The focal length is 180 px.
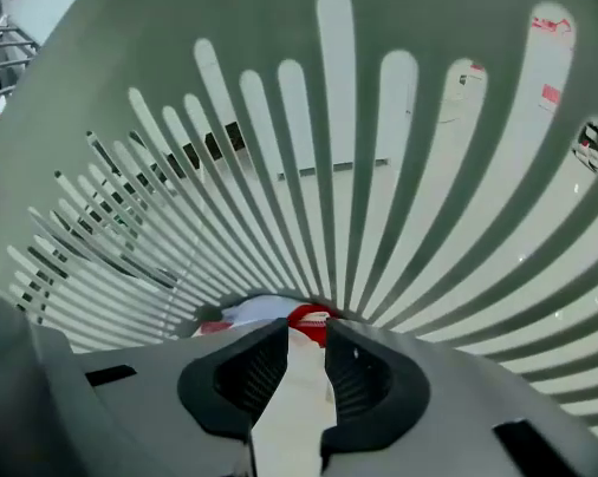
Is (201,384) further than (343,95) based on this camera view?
No

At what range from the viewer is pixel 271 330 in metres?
0.09

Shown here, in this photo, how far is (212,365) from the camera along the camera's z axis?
0.05 m

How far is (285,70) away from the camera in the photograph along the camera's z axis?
0.674 ft

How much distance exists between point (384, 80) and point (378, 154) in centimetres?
13.6

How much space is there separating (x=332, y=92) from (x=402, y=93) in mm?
118

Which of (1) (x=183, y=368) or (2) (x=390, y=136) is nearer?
(1) (x=183, y=368)

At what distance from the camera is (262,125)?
0.925ft

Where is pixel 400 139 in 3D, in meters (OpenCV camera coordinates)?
(0.192, -0.188, 0.285)

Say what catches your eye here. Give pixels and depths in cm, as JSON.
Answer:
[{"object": "basket wall", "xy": [391, 134], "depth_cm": 27.7}]

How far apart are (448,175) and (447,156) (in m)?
0.08

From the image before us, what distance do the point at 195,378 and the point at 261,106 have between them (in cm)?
34.1

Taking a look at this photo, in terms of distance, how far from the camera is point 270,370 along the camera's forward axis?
0.09 metres

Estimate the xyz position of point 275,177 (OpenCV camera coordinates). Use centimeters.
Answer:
(-5.1, -13.3, 37.5)

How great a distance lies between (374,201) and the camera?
0.997 feet

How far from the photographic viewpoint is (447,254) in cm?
22.3

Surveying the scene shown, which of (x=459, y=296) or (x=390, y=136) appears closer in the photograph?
(x=459, y=296)

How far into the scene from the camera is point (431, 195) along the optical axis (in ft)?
0.92
